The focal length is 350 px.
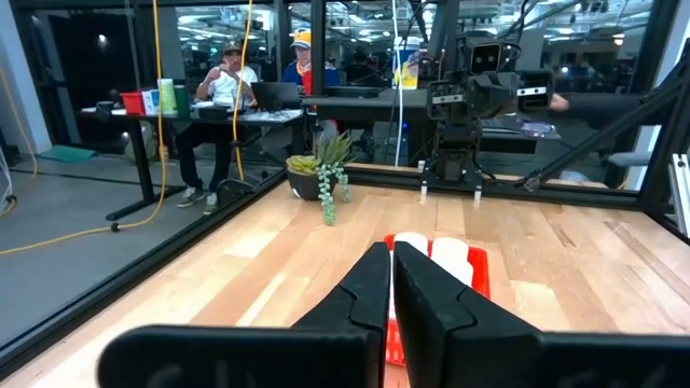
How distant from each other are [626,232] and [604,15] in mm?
3399

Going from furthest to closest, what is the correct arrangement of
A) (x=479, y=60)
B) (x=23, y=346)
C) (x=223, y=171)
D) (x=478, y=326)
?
(x=223, y=171)
(x=479, y=60)
(x=23, y=346)
(x=478, y=326)

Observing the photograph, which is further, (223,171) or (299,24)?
(299,24)

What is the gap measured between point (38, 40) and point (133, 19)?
48.13 inches

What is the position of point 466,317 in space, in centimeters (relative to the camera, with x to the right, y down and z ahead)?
(2.1, 2.1, 6.1)

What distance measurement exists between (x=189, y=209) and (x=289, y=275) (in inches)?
100.61

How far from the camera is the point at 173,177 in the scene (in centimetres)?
314.7

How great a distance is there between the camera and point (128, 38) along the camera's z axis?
136.45 inches

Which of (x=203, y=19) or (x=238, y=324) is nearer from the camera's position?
(x=238, y=324)

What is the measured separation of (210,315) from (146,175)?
2.821 m

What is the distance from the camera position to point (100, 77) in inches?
143.07

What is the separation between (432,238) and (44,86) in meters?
4.868

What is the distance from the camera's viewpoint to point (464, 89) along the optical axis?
1.854ft

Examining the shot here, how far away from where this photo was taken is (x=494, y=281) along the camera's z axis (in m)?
0.431

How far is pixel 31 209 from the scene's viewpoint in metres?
2.687

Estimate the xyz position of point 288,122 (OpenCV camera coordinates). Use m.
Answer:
(-0.339, -0.425, 1.971)

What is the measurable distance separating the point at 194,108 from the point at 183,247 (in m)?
1.942

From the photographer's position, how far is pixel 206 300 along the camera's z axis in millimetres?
390

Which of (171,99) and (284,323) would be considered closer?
(284,323)

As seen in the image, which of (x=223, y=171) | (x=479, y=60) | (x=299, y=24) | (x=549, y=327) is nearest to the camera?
(x=549, y=327)

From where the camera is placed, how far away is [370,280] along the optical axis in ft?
0.251

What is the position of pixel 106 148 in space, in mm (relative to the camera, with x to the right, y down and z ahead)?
(-2723, -555, 3888)

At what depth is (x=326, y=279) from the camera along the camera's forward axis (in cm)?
43.2
